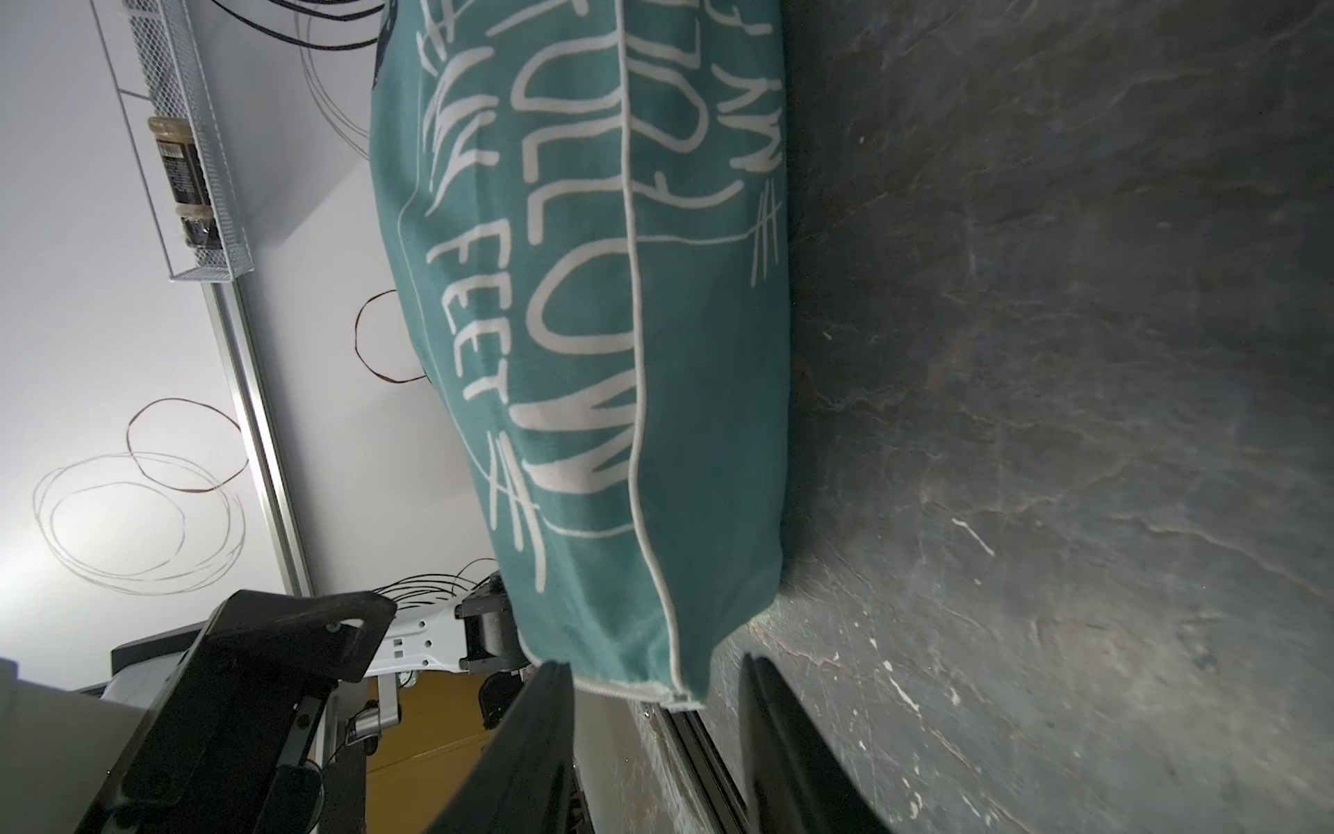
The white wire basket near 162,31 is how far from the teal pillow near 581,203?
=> The distance is about 584 mm.
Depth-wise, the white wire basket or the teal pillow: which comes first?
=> The teal pillow, by the look of it.
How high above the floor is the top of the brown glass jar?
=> Its top is 367 mm up.
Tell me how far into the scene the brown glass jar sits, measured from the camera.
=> The brown glass jar sits about 432 mm away.
